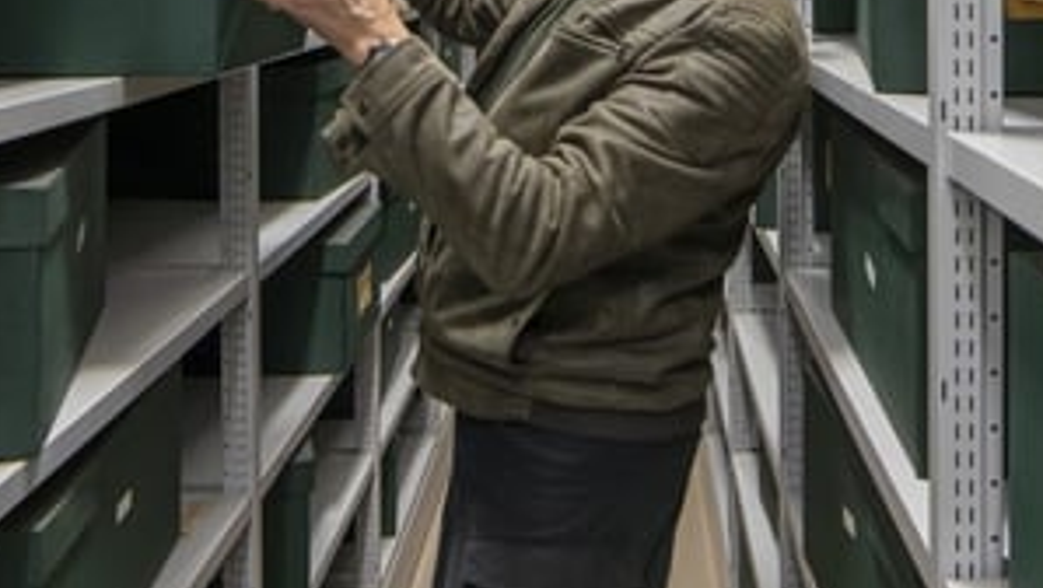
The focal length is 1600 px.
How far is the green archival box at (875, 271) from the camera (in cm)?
166.9
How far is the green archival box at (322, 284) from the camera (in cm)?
280.1
